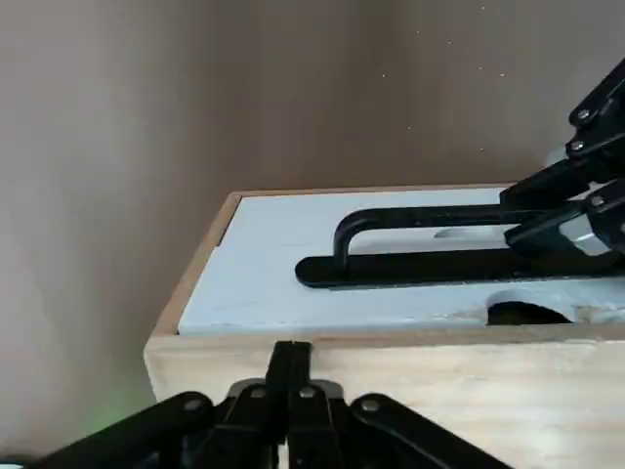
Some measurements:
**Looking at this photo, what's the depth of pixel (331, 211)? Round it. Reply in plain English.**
About 0.29 meters from the camera.

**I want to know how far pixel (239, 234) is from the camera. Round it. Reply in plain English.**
Somewhere near 0.26 meters.

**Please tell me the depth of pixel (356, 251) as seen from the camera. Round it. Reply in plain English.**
Maybe 0.21 meters.

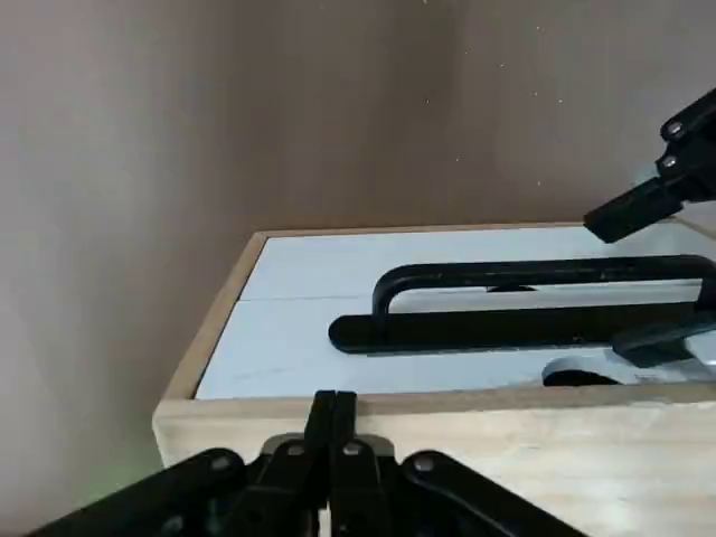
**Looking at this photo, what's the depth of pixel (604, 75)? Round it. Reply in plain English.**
About 0.30 meters from the camera.

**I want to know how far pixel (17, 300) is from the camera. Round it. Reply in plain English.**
Somewhere near 0.37 meters.

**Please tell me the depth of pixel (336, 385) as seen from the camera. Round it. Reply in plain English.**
Maybe 0.18 meters.

